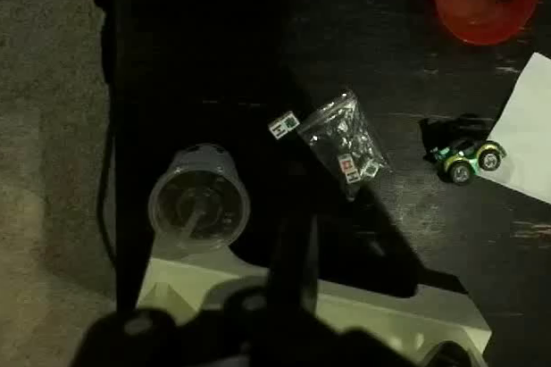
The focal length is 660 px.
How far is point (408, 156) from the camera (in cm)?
80.7
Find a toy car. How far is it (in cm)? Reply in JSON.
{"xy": [468, 156], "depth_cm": 77.8}
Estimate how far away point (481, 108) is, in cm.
80.4
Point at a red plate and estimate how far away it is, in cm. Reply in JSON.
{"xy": [480, 18], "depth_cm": 76.2}
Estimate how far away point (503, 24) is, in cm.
74.9
